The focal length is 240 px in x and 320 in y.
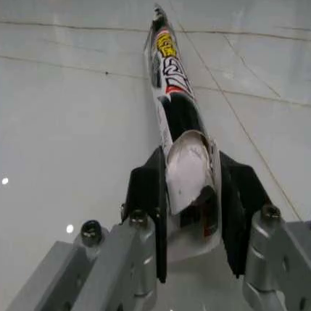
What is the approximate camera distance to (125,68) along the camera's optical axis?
8.72 inches

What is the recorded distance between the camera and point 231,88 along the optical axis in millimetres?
185

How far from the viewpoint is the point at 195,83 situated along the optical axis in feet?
0.635

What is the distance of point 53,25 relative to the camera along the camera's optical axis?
327 mm

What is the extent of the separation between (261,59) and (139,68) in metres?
0.114

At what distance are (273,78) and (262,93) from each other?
0.081 ft

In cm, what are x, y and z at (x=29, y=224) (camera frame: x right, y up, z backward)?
(-6.1, -2.5, -11.4)

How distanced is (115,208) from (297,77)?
0.552 feet

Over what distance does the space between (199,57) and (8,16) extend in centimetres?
32.8

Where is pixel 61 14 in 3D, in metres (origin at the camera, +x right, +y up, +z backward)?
(-0.143, 0.162, -0.363)

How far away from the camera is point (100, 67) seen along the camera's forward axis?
22.7 cm

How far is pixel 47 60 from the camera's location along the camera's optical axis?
0.807 feet

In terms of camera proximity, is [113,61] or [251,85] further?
[113,61]

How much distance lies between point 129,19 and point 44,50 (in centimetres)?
11.7

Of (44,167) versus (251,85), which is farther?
(251,85)

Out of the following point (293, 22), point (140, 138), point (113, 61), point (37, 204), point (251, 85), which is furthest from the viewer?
point (293, 22)

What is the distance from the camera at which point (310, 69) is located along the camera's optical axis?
196 millimetres

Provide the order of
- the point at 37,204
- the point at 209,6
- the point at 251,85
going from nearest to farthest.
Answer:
the point at 37,204
the point at 251,85
the point at 209,6

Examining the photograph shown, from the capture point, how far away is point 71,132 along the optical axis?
16.1 cm

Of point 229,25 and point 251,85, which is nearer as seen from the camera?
point 251,85

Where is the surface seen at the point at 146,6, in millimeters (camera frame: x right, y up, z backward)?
(-12, 169, -358)

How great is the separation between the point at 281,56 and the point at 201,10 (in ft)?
0.493

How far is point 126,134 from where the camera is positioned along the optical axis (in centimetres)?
15.5
